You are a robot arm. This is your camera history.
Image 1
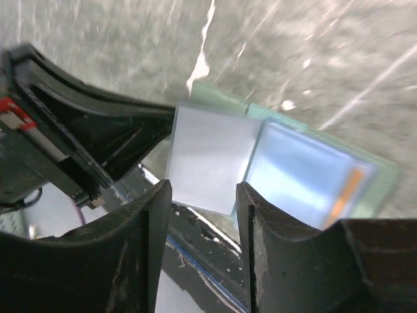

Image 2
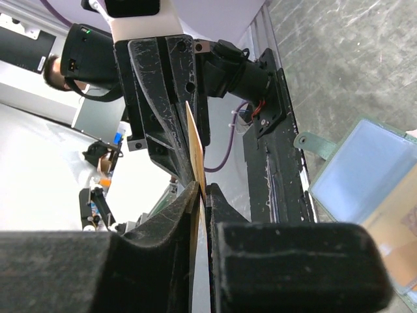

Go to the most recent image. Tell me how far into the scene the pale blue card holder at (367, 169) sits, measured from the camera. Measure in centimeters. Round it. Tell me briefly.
Roughly 24 centimeters from the viewpoint.
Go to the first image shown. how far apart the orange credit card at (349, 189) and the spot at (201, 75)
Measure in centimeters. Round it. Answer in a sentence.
They're about 14 centimeters apart.
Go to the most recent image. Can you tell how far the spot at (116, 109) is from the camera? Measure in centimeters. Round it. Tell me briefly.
Approximately 107 centimeters.
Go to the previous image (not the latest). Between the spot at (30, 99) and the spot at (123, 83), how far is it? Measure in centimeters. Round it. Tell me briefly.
Just about 15 centimeters.
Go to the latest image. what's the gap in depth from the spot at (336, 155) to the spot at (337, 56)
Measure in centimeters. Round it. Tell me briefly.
6 centimeters more distance.
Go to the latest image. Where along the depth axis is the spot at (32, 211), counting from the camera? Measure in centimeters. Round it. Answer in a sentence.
I'd say 260 centimeters.
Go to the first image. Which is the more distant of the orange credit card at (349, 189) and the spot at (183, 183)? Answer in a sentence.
The spot at (183, 183) is deeper.
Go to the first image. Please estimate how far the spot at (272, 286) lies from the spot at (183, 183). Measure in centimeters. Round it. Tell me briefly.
About 14 centimeters.
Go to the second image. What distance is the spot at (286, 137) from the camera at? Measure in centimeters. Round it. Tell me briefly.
Roughly 38 centimeters from the viewpoint.
